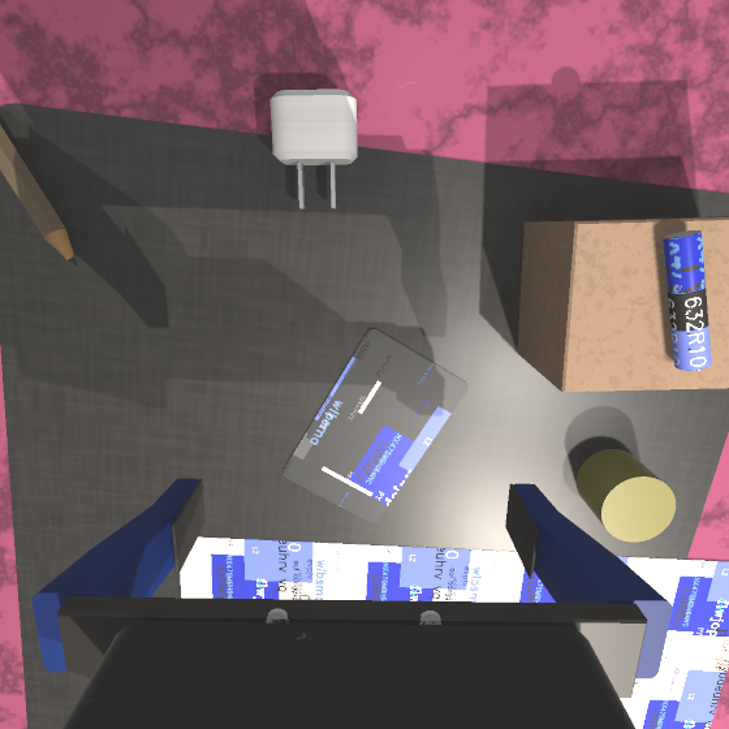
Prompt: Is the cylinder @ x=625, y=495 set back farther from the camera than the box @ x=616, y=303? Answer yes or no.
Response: yes

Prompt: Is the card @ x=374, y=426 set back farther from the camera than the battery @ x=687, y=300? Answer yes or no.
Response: yes

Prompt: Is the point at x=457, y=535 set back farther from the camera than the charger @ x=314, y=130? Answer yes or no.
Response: yes

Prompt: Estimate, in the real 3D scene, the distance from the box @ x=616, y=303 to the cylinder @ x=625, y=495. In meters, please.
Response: 0.097 meters

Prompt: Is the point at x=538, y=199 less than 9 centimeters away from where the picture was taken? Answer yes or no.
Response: no

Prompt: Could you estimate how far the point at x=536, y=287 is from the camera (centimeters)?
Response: 20.5 centimeters

